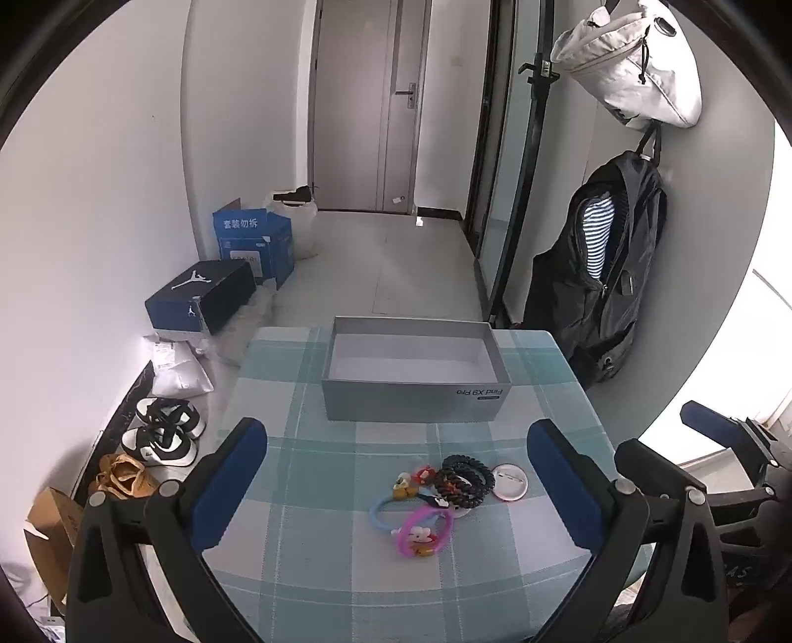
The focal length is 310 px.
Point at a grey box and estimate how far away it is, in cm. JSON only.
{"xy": [389, 369], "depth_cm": 36.0}
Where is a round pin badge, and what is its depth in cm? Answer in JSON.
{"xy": [510, 479], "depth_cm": 25.7}
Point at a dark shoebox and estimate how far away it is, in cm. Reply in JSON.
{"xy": [207, 293], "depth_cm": 76.2}
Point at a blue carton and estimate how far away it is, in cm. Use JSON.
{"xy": [257, 237], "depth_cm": 111.0}
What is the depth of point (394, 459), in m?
0.273
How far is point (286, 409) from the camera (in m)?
0.304
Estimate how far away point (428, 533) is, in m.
0.211
